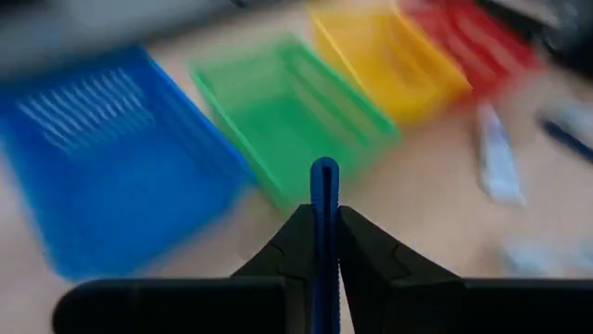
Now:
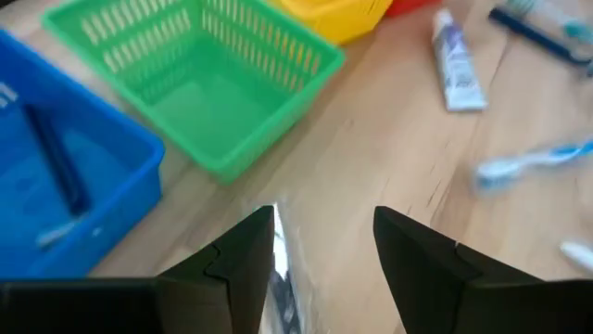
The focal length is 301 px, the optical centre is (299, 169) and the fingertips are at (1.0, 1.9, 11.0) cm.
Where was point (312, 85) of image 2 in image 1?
[368, 148]
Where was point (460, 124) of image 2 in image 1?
[497, 212]
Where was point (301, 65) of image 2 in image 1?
[364, 133]
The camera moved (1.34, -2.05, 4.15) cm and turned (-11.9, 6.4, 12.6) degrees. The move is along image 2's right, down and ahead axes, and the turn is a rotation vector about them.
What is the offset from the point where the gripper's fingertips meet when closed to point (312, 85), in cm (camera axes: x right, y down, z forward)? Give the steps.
Match in image 1: (368, 148)
Lens distortion: small
Without the rotation = (368, 148) rotated by (11.9, -6.4, -12.6) degrees = (322, 73)
Disparity in y = 73 - 85 = -12 px
Pixels from centre = 73 - 169 = -96 px
Depth = (focal length × move down - pixels from centre × move ahead) / disparity = (301 × (-2.05) - (-96) × 4.15) / (-12) = (-617.05 - (-398.4)) / (-12) = -218.65 / (-12) = 18.2 cm
Right of the camera = (x - centre x) × depth / focal length = (312 - 299) × 18.2 / 301 = 0.8 cm
Down from the camera = (y - centre y) × depth / focal length = (85 - 169) × 18.2 / 301 = -5.1 cm
From the fingertips = (right, down, depth) - fingertips = (0.8, -5.1, 18.2) - (1.0, 1.9, 11.0) = (-0.2, -7.0, 7.2) cm
If I closed now, would that point be between the fingertips? no
